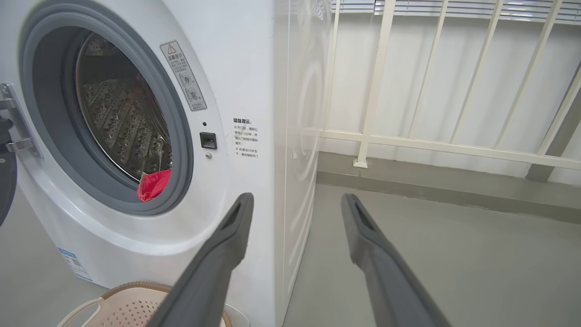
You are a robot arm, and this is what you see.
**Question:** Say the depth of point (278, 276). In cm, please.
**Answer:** 37.2 centimetres.

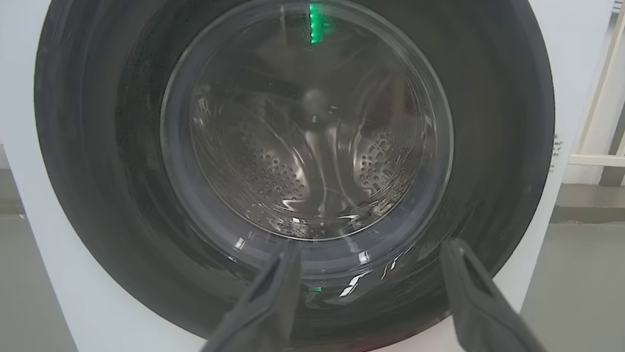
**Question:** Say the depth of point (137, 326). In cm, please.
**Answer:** 46.5 centimetres.

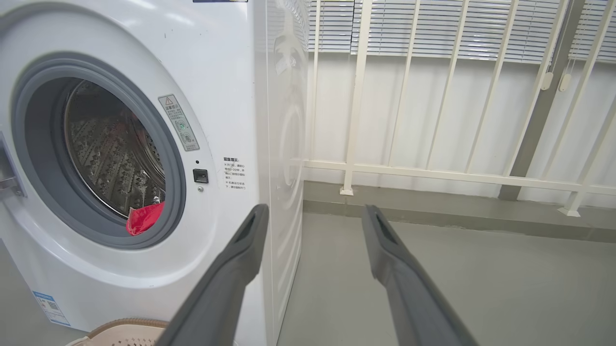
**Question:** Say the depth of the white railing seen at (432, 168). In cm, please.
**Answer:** 118.2 centimetres.

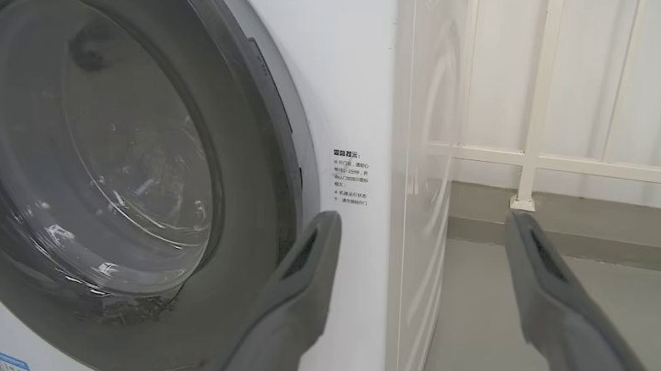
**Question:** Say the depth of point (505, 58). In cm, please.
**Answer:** 107.6 centimetres.

